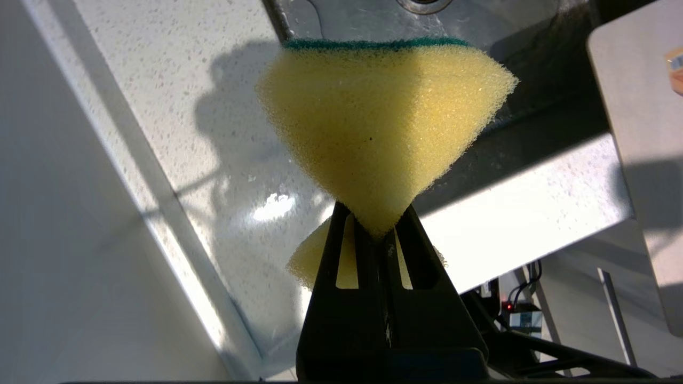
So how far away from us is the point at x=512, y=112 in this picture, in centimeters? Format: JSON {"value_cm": 57.0}
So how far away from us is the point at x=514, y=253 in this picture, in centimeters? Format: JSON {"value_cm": 38.5}
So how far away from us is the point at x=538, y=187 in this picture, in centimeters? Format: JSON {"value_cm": 37.5}
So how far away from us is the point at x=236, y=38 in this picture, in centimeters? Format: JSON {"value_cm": 32.8}
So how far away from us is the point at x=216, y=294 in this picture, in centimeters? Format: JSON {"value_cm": 33.9}
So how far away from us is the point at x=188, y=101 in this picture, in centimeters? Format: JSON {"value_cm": 33.3}
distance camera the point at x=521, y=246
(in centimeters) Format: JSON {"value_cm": 38.4}
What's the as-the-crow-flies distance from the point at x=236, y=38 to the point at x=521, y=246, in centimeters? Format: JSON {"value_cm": 36.9}
